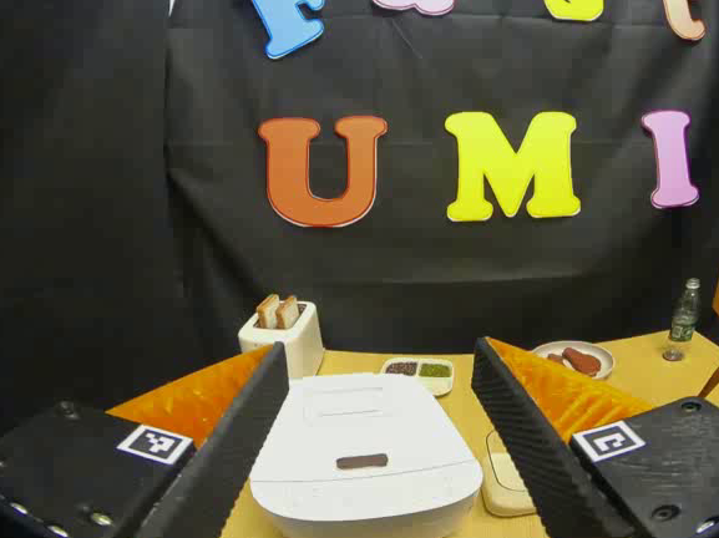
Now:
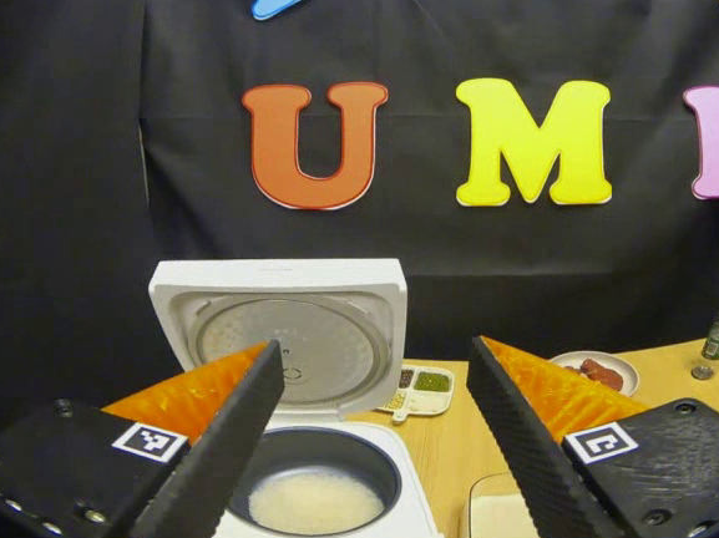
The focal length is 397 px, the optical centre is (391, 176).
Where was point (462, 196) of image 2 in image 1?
[452, 213]
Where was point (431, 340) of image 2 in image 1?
[431, 337]
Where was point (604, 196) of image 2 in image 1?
[574, 209]
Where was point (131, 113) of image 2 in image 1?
[155, 139]
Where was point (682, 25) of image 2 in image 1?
[640, 57]
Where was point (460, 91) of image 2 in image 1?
[448, 123]
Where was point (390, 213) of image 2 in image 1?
[389, 228]
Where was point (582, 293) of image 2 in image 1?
[560, 293]
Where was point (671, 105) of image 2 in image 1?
[630, 128]
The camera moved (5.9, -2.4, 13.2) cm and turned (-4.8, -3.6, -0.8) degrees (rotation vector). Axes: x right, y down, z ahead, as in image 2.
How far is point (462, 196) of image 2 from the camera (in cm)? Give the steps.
Match in image 1: (452, 213)
Lens distortion: small
Without the rotation = (452, 213) rotated by (4.8, 3.6, 0.8) degrees = (477, 181)
Parallax in x = 477 - 462 = 15 px
Pixels from centre = 477 - 391 = 86 px
Depth = (focal length * move right - pixels from centre * move ahead) / parallax = (397 * 5.9 - 86 * 13.2) / 15 = (2342.3 - 1135.2) / 15 = 1207.1 / 15 = 80.5 cm
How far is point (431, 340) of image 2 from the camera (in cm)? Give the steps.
Match in image 1: (431, 337)
Lens distortion: too large to triangulate
Depth by eye ≈ 81.1 cm
